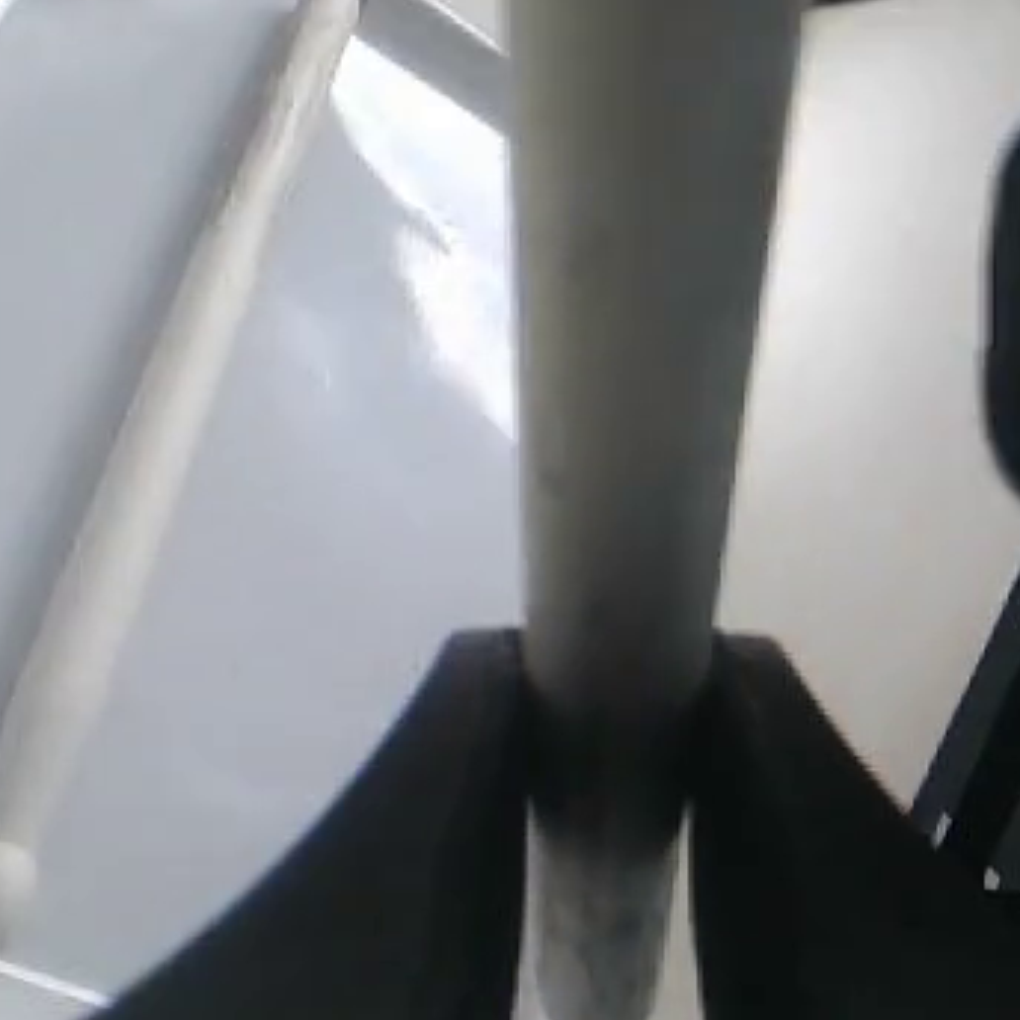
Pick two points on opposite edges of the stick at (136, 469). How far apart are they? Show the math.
Actual size ≈ 1.4 cm
Edge pixels: (106, 458), (178, 485)
Apparent size = sqrt((178 - 106)^2 + (485 - 458)^2) = 77 px
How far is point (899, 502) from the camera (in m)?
0.41
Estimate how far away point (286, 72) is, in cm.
34.7
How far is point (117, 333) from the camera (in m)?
0.29
